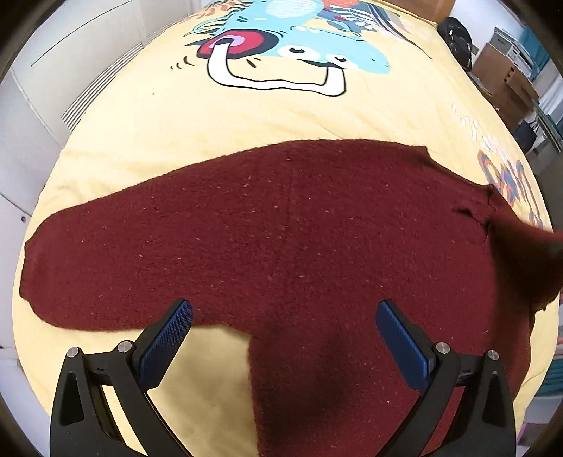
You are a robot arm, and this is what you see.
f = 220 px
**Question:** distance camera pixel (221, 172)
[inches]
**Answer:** 7.7

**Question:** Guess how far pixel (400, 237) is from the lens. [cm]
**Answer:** 18.8

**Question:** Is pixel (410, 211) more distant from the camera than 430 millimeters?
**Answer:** No

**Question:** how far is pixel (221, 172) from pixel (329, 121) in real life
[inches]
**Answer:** 6.0

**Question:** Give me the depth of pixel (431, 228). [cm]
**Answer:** 19.4

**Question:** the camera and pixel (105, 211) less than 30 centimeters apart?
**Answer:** Yes

